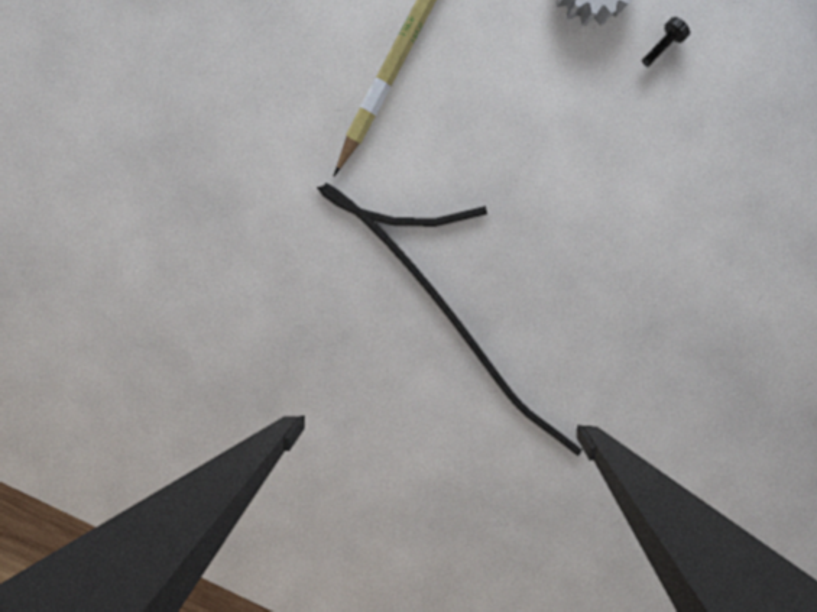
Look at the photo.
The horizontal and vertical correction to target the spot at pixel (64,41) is 0.206 m left and 0.157 m up.
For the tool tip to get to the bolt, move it 0.124 m right, 0.161 m up and 0.138 m forward.
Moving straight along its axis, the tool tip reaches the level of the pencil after 0.137 m.
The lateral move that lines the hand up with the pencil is 0.023 m left.
